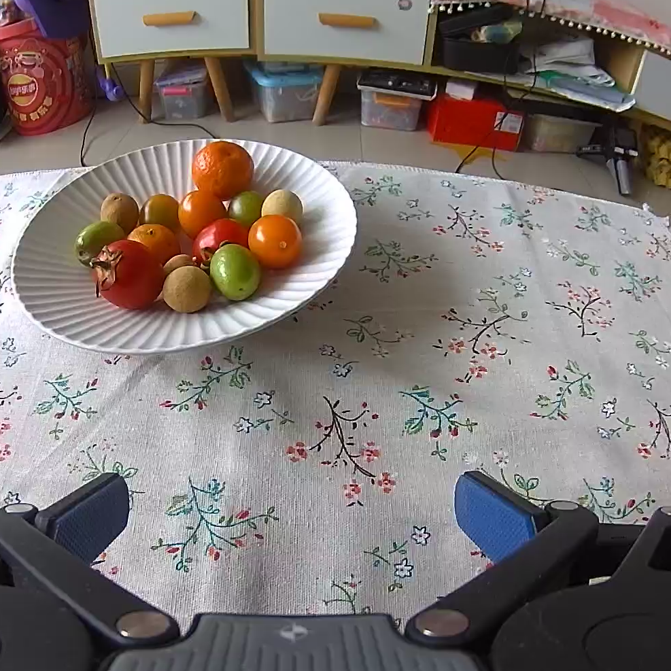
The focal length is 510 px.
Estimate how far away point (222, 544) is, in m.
0.207
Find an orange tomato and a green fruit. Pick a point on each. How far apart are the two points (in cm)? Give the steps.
Orange tomato: pixel (274, 238), depth: about 26.3 cm
Green fruit: pixel (233, 269), depth: about 25.4 cm
Difference across the image: about 2.7 cm
Depth difference = 26.3 - 25.4 = 0.9 cm
Distance = sqrt(difference across the image^2 + depth difference^2) = sqrt(2.7^2 + 0.9^2) = 2.8 cm
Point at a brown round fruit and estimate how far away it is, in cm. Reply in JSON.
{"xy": [119, 208], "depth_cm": 29.6}
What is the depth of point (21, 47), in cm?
96.0
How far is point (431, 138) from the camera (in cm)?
110.9
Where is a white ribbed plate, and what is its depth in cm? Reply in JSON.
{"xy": [56, 291], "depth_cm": 26.0}
